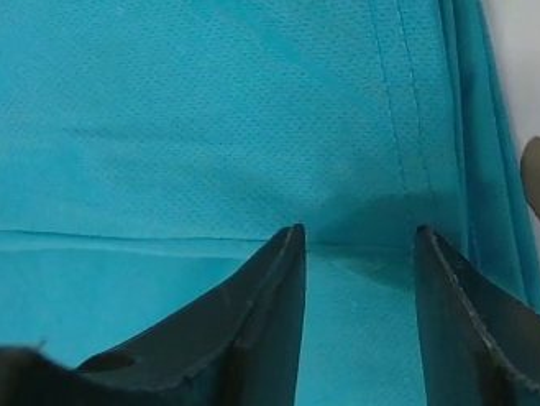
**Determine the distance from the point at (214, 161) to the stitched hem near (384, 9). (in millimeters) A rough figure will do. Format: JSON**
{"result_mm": 62}

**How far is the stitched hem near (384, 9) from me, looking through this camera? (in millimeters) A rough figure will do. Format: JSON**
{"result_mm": 133}

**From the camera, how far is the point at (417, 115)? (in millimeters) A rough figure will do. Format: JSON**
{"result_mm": 139}

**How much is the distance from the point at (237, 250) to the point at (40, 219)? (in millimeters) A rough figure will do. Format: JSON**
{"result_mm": 71}

